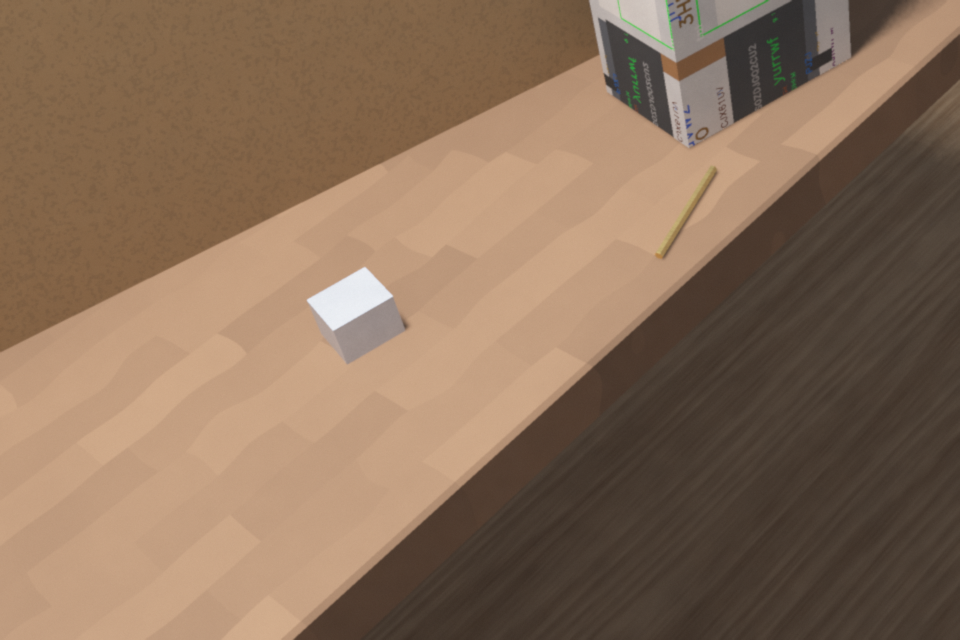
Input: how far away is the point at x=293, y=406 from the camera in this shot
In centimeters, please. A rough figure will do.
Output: 53
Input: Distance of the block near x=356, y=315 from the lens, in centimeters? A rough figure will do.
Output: 53
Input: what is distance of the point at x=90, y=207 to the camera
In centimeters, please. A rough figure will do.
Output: 58
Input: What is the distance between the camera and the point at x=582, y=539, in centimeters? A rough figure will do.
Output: 124
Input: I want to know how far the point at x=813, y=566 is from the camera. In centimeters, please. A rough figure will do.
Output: 116
